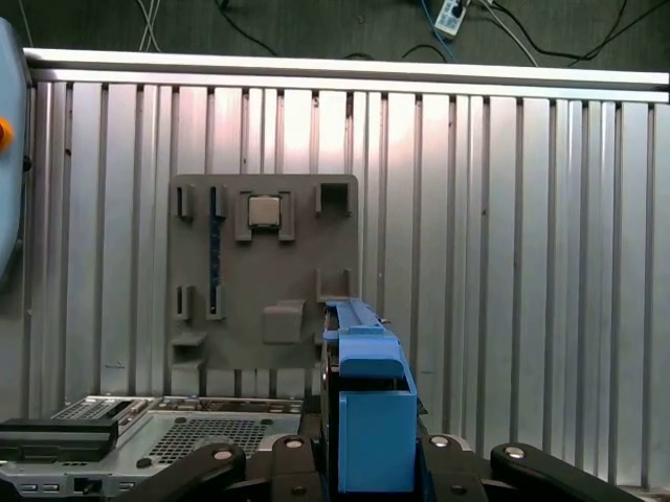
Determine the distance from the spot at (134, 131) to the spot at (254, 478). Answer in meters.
Somewhere around 0.468 meters.

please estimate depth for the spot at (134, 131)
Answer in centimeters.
Approximately 47.1 centimeters.

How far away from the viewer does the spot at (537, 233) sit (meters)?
About 0.485 meters from the camera.

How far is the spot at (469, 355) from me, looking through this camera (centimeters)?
The spot at (469, 355) sits about 48.0 centimeters away.

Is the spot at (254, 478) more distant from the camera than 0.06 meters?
Yep.

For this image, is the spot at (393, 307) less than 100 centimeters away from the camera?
Yep.

